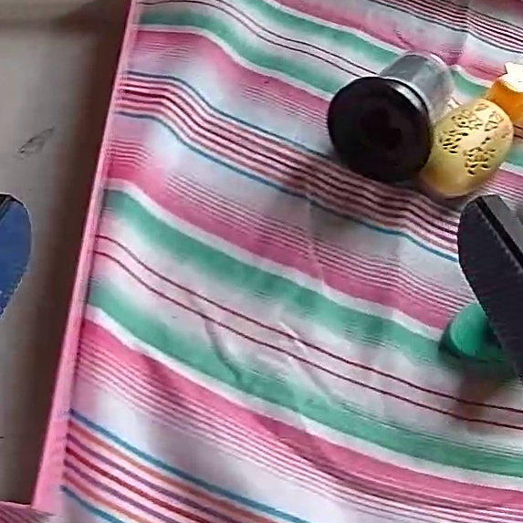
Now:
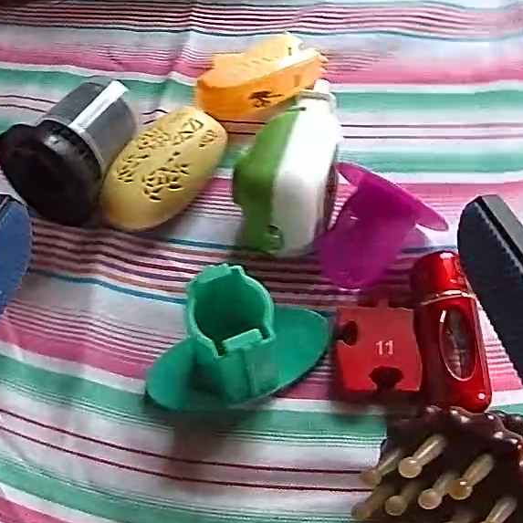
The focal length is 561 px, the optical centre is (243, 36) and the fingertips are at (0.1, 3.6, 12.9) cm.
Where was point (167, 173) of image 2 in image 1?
[481, 153]
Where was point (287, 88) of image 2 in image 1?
out of view
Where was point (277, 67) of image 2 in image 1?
out of view
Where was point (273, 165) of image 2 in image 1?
out of view
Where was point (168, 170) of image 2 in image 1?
[482, 150]
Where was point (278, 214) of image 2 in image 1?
out of view
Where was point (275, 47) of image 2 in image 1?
out of view
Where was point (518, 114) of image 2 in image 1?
out of view
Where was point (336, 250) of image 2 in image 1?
out of view
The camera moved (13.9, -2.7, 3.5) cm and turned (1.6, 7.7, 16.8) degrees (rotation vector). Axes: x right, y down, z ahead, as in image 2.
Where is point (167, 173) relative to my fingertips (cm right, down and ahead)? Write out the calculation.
In image 1: (481, 153)
Lens distortion: too large to triangulate
Depth ≈ 25.4 cm
Right of the camera ≈ -3.5 cm
Down from the camera ≈ 6.4 cm
From the fingertips = (right, down, depth) - fingertips = (-3.5, 6.4, 25.4) - (0.1, 3.6, 12.9) = (-3.6, 2.8, 12.5) cm
Would the fingertips close on that exact spot? no
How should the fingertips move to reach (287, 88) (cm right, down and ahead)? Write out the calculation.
In image 1: out of view, so can't triangulate
Depth ≈ 31.2 cm
Right of the camera = (x - centre x) × depth / focal length = (287 - 243) × 31.2 / 561 = 2.4 cm
Down from the camera = (y - centre y) × depth / focal length = (88 - 36) × 31.2 / 561 = 2.9 cm
From the fingertips = (right, down, depth) - fingertips = (2.4, 2.9, 31.2) - (0.1, 3.6, 12.9) = (2.3, -0.7, 18.3) cm
Would the fingertips close on that exact spot? no
